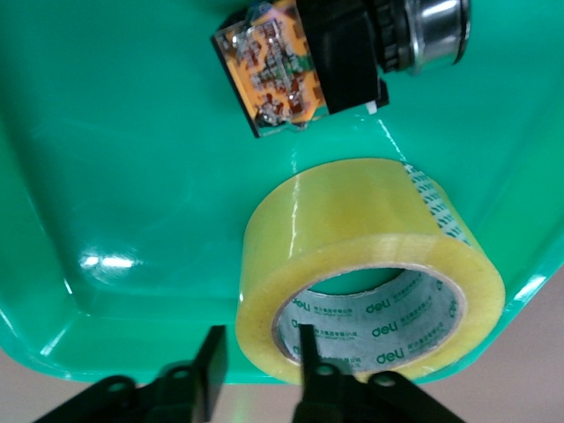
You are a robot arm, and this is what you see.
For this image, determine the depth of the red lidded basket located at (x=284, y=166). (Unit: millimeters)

I don't see the red lidded basket anywhere in the frame.

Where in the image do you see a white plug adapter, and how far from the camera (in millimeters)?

I can't answer that: there isn't a white plug adapter in the photo.

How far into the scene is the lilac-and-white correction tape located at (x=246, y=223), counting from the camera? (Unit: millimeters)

No lilac-and-white correction tape in view, so I can't say.

